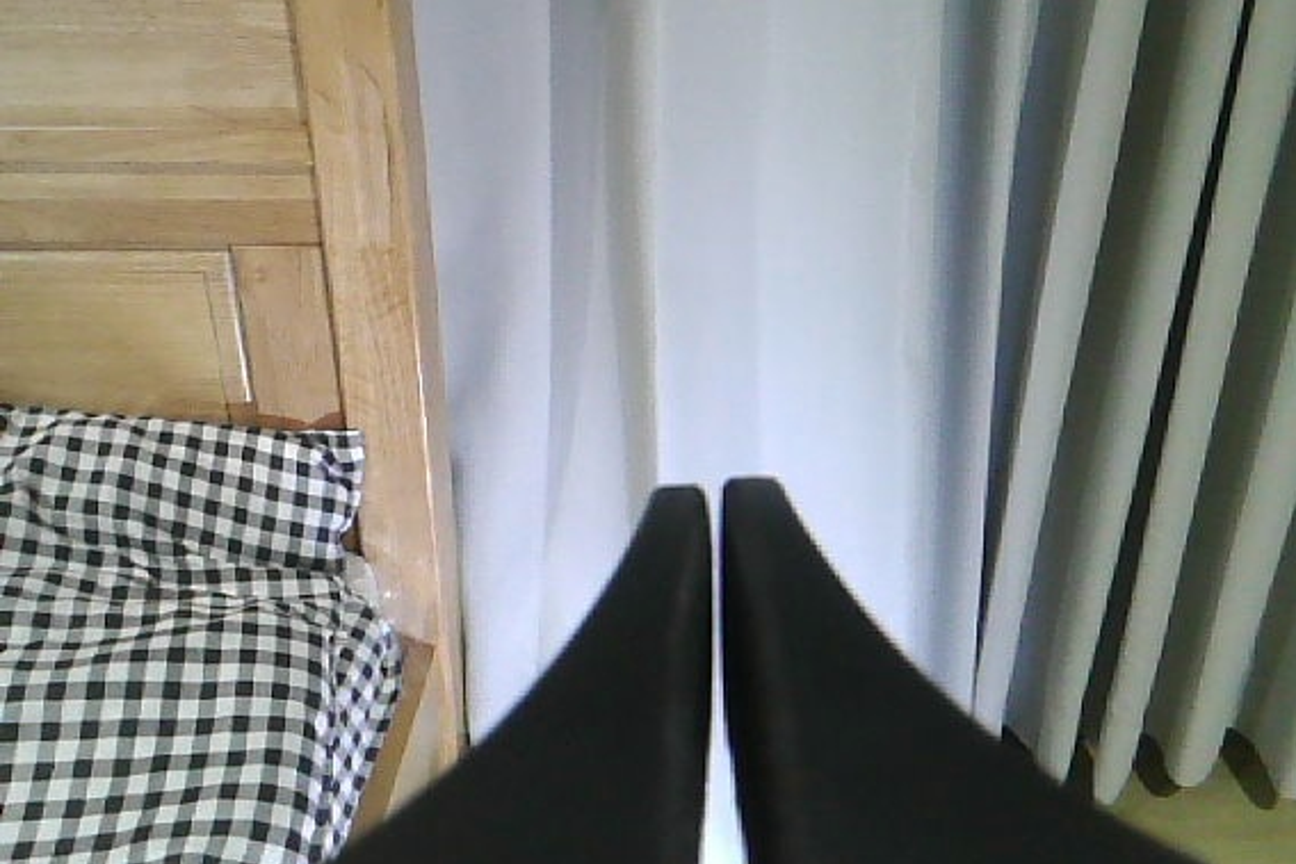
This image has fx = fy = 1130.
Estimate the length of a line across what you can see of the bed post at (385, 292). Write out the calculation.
Real size ~ 7.2 cm
Edge pixels: (332, 298), (434, 288)
Size in pixels = sqrt((434 - 332)**2 + (298 - 288)**2) = 102 px
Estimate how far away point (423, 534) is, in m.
0.875
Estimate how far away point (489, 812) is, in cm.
6.4
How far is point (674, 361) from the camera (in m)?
0.867
